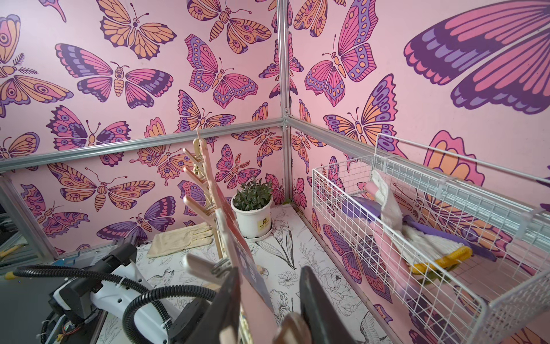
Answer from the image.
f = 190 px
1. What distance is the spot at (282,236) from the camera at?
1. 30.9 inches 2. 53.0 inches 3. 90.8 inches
1
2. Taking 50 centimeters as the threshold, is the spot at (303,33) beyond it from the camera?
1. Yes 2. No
1
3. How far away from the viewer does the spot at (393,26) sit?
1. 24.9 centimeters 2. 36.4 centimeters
2
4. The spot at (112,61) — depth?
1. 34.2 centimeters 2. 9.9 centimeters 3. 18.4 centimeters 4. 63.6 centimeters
4
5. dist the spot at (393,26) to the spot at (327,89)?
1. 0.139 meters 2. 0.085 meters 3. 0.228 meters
3
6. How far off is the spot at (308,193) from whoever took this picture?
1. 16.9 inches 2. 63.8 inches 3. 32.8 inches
3
